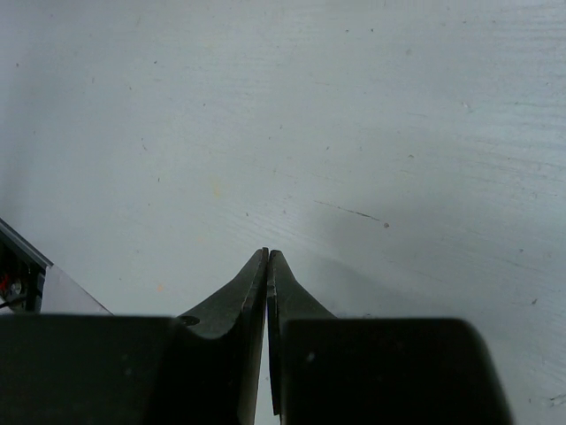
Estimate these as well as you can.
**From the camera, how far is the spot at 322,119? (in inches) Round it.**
The spot at 322,119 sits about 7 in away.

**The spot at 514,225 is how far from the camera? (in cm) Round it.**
The spot at 514,225 sits about 14 cm away.

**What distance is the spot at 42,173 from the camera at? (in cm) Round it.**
40 cm from the camera.

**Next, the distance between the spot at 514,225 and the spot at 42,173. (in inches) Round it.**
It comes to 18 in.

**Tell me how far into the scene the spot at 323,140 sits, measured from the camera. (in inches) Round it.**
I'd estimate 7 in.

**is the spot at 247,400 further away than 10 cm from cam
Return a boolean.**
False

